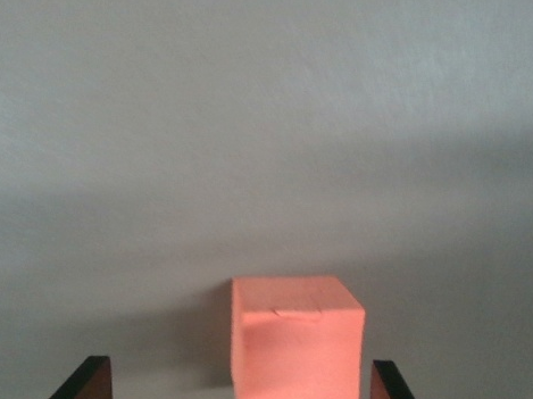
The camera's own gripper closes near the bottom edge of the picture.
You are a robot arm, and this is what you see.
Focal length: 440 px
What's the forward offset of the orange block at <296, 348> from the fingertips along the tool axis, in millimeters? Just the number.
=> 46
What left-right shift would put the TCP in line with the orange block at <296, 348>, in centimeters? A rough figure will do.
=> right 2
